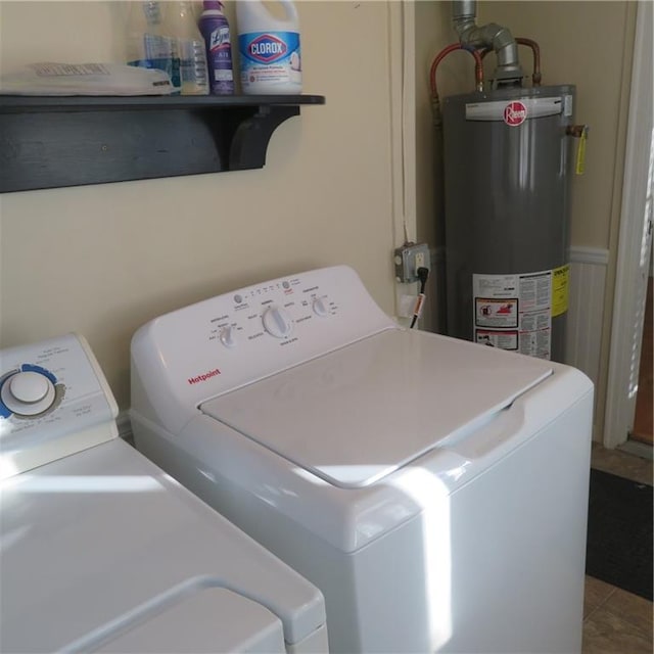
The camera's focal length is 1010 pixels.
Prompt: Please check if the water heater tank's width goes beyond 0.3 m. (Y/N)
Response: Y

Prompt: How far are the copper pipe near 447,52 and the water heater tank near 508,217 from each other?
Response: Around 0.62 m.

